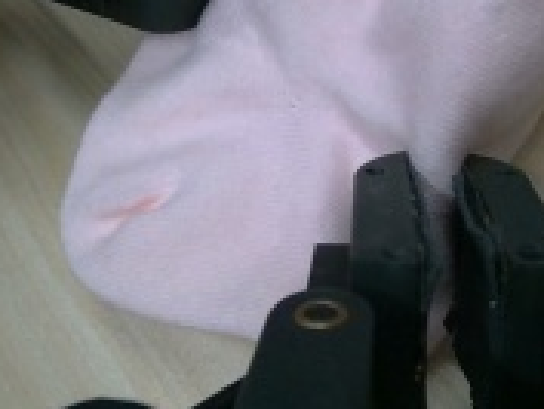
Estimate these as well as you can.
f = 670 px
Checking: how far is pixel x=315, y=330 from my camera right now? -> 0.066 m
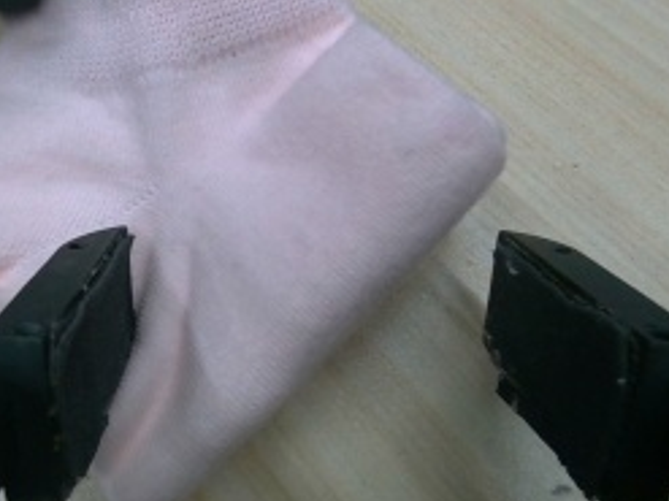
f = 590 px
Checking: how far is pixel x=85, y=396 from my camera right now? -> 0.067 m
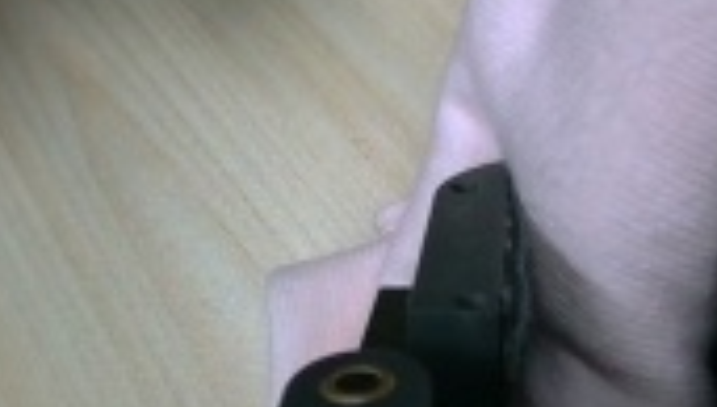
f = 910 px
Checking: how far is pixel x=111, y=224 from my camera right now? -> 0.163 m
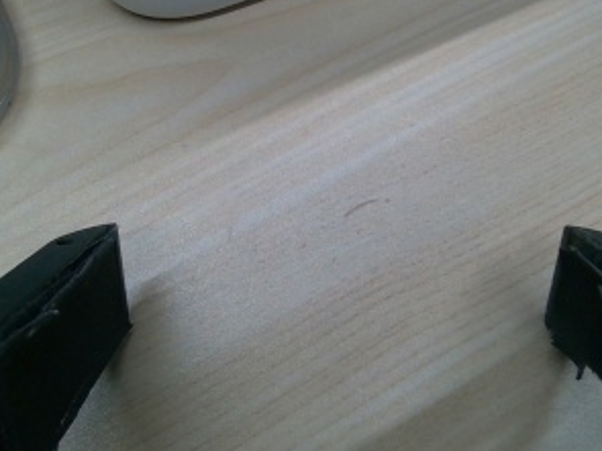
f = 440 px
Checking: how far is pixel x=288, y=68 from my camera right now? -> 0.130 m
